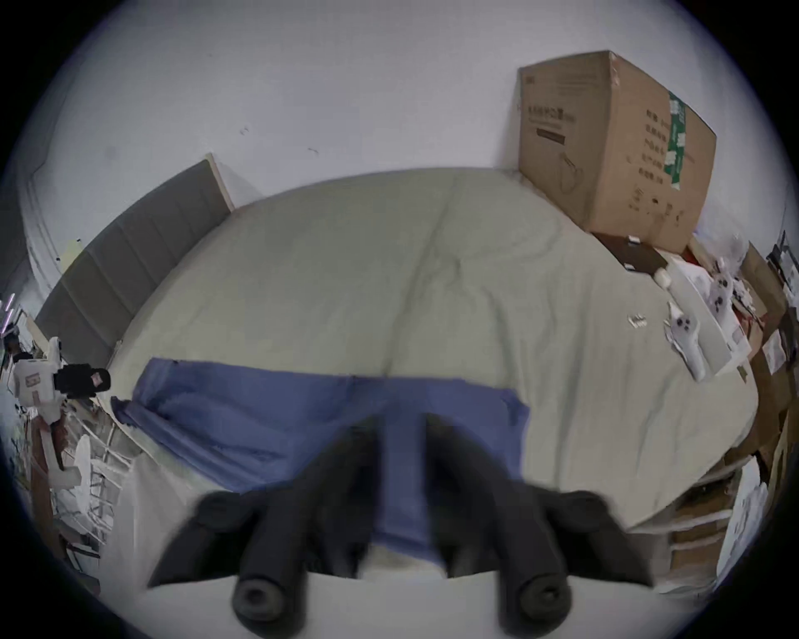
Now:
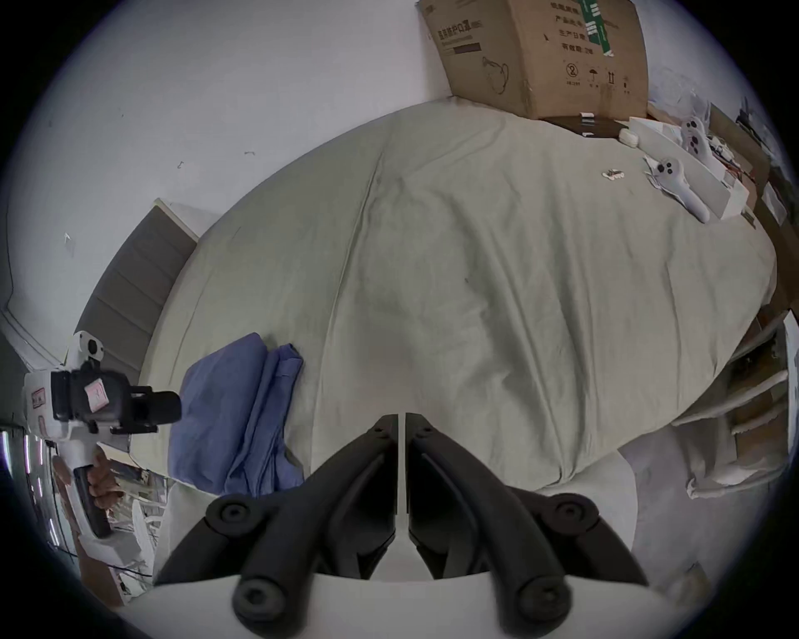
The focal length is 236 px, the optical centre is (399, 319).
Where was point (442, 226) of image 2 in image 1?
[486, 335]
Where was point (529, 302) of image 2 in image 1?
[535, 430]
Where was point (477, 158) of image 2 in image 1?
[530, 266]
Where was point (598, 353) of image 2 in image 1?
[570, 481]
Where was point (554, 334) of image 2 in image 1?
[545, 461]
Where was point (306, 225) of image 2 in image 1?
[355, 268]
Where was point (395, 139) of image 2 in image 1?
[458, 206]
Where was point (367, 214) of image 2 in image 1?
[419, 288]
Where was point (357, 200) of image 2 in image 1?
[412, 266]
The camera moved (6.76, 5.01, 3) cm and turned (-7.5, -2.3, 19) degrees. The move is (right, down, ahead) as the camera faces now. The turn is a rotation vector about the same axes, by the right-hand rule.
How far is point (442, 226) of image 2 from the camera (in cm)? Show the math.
In image 1: (486, 335)
Lens distortion: small
With the camera's turn undone = (486, 335) rotated by (7.5, 2.3, -19) degrees = (493, 273)
Disparity in x = 493 - 442 = 51 px
Pixels from centre = 493 - 399 = 94 px
Depth = (focal length · move right - pixels from centre · move ahead) / disparity = (236 · 6.76 - 94 · 3) / 51 = (1595.36 - 282) / 51 = 1313.36 / 51 = 25.8 cm
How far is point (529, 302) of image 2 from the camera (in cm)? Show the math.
In image 1: (535, 430)
Lens distortion: too large to triangulate
Depth ≈ 17.7 cm
